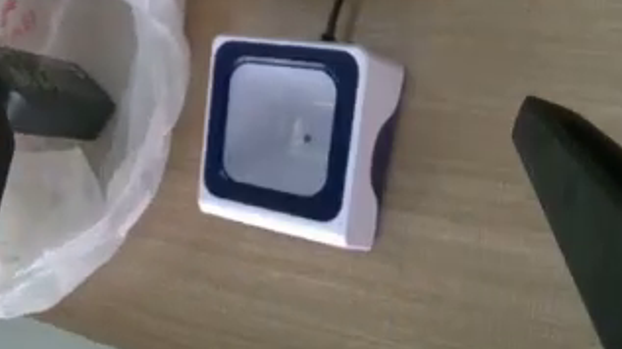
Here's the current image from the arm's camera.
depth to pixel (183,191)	17.2 inches
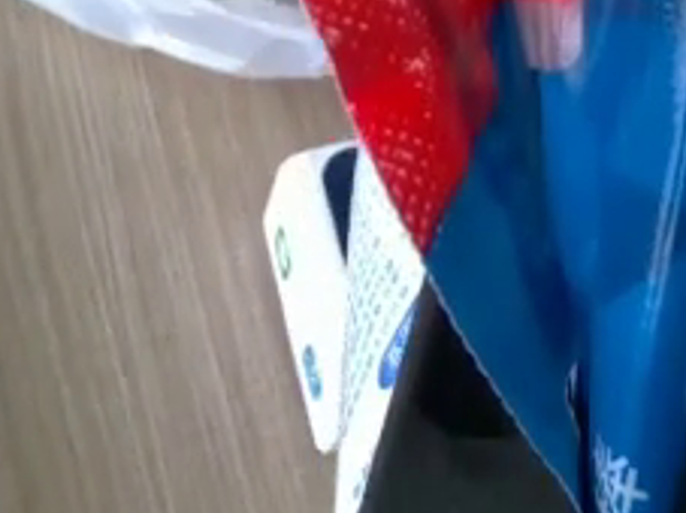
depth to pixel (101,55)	15.9 inches
